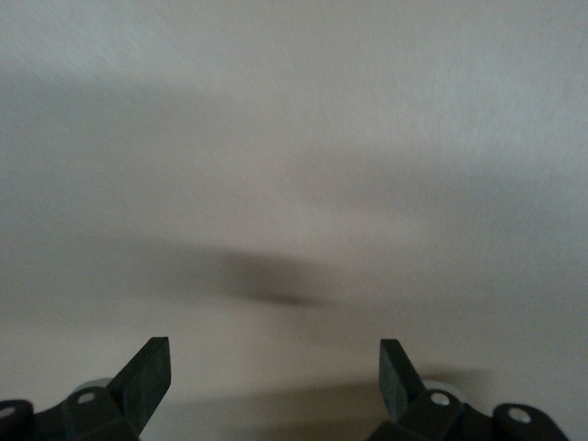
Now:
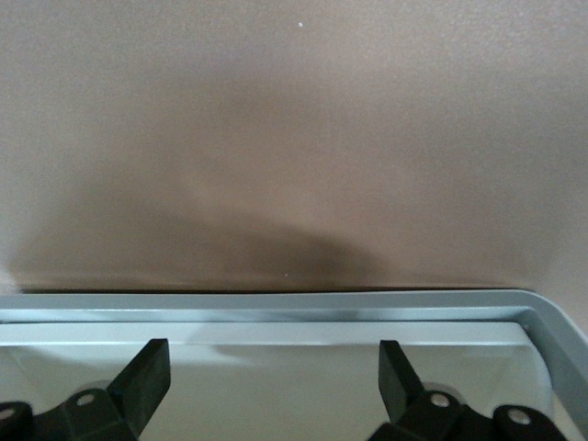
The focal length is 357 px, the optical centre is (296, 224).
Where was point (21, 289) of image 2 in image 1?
out of view
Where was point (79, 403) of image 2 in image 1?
on the gripper
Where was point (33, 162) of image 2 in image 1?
out of view
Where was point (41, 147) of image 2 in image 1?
out of view
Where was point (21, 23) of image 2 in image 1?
out of view
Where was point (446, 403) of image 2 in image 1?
on the gripper
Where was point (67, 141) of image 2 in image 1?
out of view
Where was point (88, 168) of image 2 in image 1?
out of view
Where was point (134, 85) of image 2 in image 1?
out of view
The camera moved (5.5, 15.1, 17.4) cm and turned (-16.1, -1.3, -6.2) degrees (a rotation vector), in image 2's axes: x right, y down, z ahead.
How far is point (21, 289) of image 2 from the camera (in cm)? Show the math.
Same point in image 1: out of view, so can't triangulate
Depth by eye: about 18.6 cm
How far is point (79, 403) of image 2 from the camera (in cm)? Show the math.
Same point in image 1: it moves with the camera, so can't triangulate
Depth by eye: about 10.3 cm
